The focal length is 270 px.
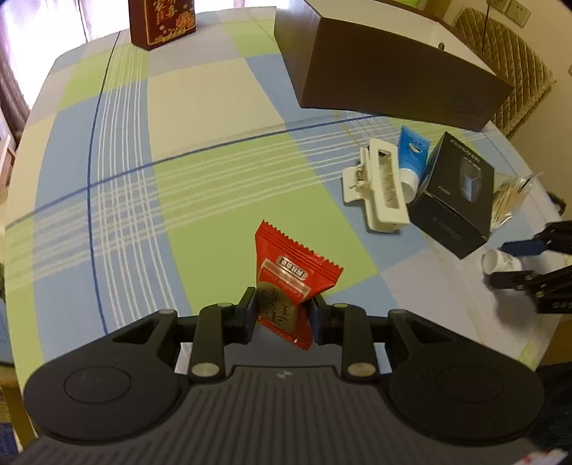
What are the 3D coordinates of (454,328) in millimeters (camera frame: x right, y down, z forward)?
(143, 85, 185)

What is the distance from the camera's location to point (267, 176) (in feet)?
0.74

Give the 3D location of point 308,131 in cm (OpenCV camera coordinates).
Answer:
(2.1, -10.0, 26.0)

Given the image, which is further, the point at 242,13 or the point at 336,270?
the point at 242,13

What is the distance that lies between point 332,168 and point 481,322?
0.21 meters

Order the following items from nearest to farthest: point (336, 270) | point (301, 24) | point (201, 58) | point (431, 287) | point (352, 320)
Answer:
point (352, 320) → point (336, 270) → point (431, 287) → point (301, 24) → point (201, 58)

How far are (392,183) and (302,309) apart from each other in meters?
0.14

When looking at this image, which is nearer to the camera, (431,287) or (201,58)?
(431,287)

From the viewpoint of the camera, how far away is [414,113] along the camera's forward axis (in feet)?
0.97

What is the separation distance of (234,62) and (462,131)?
13.91 inches

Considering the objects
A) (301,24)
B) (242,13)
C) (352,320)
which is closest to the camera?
(352,320)

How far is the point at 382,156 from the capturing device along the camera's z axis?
8.71 inches

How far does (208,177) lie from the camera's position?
0.702ft

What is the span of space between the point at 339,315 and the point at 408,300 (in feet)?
0.39

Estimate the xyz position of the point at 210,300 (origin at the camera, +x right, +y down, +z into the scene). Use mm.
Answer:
(-52, 47, 169)

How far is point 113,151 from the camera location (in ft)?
0.69

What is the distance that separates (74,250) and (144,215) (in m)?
0.07

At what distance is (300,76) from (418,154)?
0.503 feet

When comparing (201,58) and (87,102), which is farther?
(201,58)

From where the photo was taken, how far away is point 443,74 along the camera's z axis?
0.24 meters

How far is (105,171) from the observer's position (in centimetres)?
19.8

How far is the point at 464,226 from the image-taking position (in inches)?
7.46

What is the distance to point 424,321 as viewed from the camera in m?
0.08
